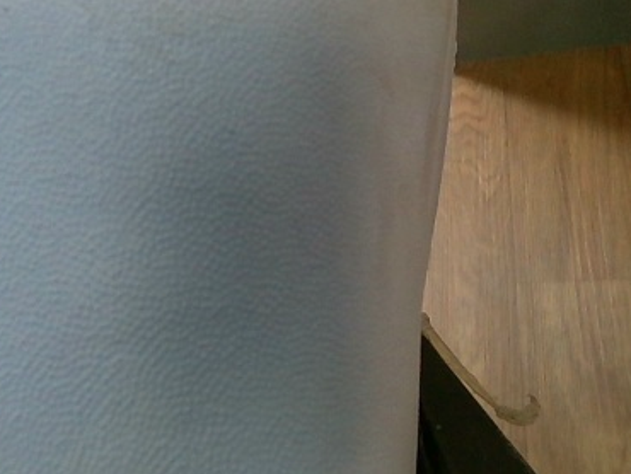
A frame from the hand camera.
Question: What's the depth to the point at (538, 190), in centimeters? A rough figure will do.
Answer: 60 cm

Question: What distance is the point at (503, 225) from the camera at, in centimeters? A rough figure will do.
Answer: 59 cm

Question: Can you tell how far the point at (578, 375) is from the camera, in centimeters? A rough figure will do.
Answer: 53 cm

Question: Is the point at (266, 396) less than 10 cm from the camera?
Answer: Yes

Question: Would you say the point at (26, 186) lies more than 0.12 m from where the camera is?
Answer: No

